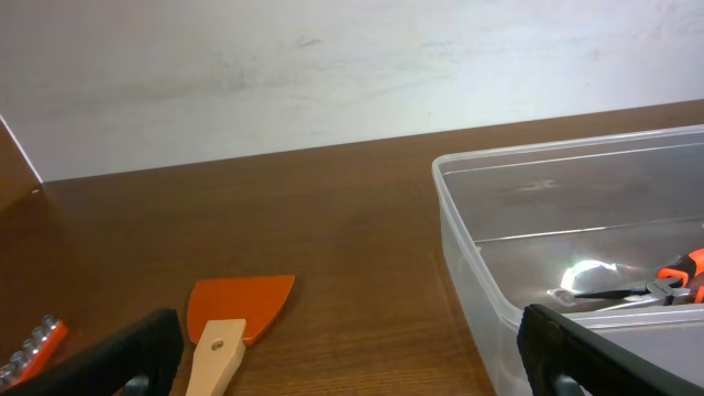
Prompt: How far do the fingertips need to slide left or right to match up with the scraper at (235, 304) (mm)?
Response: left by 103 mm

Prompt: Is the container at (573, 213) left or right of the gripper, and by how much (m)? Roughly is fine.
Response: right by 0.22 m

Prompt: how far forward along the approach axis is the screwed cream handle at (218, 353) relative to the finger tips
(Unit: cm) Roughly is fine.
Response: ~12 cm

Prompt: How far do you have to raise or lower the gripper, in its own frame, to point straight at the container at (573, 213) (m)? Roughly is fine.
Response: down by 0.10 m

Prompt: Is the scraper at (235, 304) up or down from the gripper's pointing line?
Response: down

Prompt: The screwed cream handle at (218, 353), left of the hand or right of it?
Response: left

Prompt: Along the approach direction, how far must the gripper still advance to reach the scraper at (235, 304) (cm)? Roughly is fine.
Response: ~17 cm

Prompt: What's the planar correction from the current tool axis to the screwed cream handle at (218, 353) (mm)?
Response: left by 102 mm and down by 152 mm

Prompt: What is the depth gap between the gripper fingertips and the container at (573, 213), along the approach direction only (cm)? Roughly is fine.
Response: ~24 cm

